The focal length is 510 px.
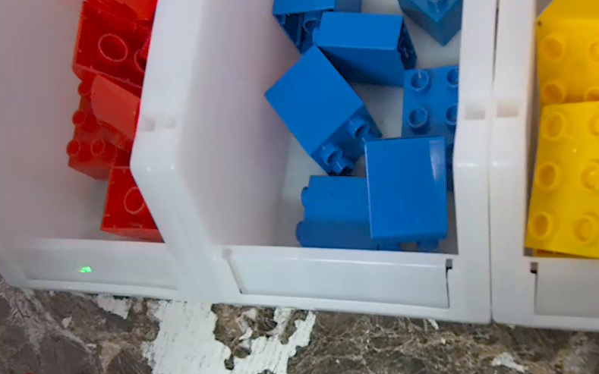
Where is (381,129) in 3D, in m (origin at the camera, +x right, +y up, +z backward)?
(0.041, 0.025, -0.252)

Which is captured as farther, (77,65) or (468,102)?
(77,65)

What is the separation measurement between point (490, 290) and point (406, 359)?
64 mm

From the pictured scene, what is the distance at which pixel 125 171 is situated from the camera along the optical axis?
0.933ft

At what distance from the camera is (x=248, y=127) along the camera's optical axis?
241 mm

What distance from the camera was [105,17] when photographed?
0.28 m

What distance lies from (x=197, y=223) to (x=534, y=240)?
12.7 centimetres

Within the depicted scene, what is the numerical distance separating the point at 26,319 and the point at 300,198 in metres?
0.18

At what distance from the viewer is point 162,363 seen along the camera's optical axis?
26.9 centimetres

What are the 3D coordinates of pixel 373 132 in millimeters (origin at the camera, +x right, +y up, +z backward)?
(35, 22, -237)

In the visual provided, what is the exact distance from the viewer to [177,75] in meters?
0.21

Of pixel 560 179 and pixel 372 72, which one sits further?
pixel 372 72

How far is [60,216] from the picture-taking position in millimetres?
301

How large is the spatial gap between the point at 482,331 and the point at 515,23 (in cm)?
11.6

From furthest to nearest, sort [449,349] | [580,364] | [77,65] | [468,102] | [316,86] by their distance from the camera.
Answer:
[77,65] > [316,86] > [449,349] > [580,364] > [468,102]

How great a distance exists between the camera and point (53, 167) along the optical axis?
0.30 meters

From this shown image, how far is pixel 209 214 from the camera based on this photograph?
0.697 feet

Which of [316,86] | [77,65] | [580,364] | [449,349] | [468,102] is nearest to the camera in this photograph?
[468,102]

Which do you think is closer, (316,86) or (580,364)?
(580,364)

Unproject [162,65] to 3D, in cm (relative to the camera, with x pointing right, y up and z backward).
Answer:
(-5.0, 4.1, -21.5)

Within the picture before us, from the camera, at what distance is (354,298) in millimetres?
197

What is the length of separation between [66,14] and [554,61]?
25.8 cm

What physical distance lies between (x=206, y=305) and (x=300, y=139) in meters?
0.10
